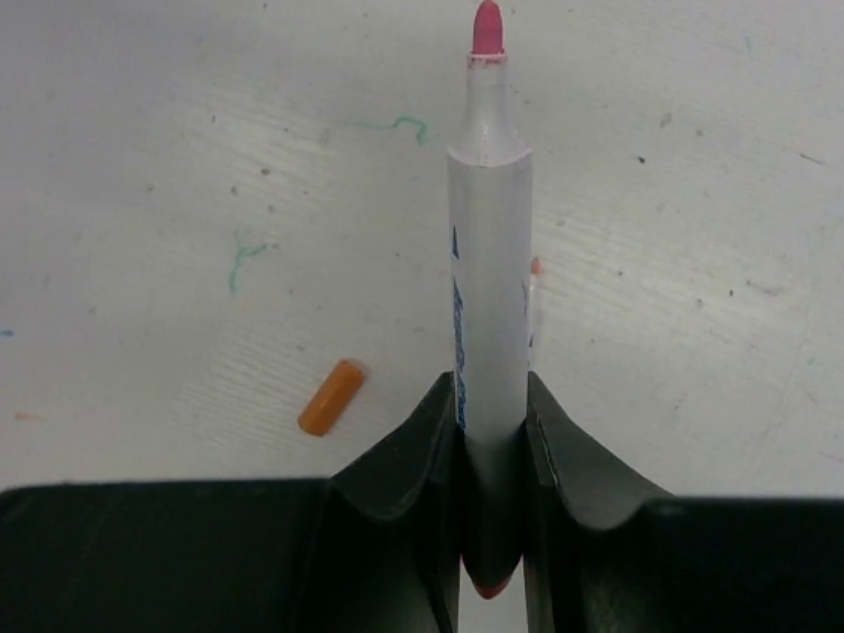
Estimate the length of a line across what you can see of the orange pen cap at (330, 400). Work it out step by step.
Physical size ≈ 3.4 cm
Edge pixels: (307, 433), (358, 362)
Apparent size = √((358 − 307)² + (433 − 362)²) = 87 px
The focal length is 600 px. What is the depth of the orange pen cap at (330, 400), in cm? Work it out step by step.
Distance = focal length × physical size ÷ apparent size = 600 × 3.4 ÷ 87 = 23.4 cm
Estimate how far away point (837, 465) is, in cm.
23.7
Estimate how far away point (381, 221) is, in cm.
24.9
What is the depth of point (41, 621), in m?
0.030
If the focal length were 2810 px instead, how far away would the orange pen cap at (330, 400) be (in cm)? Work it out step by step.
Distance = focal length × physical size ÷ apparent size = 2810 × 3.4 ÷ 87 = 109.8 cm
